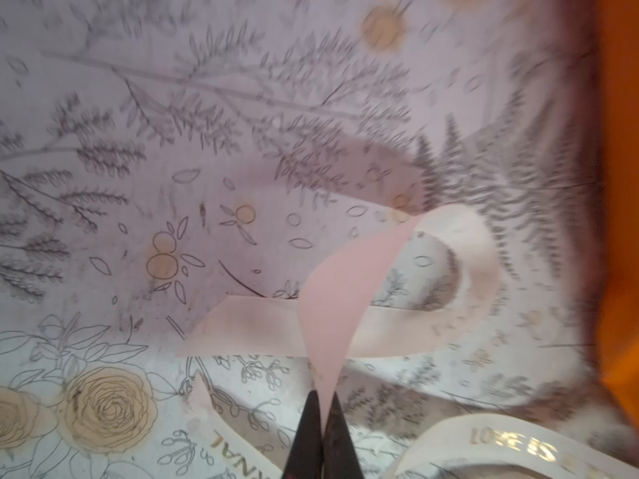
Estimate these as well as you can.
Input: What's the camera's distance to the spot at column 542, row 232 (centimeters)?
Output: It's 15.8 cm away.
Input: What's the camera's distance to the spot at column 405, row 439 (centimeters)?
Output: It's 14.8 cm away.
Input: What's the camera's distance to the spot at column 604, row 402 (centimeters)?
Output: It's 17.5 cm away.
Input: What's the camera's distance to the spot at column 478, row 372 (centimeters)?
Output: It's 15.5 cm away.
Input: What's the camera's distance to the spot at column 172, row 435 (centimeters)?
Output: It's 12.4 cm away.
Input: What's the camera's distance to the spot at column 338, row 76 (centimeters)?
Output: It's 13.1 cm away.
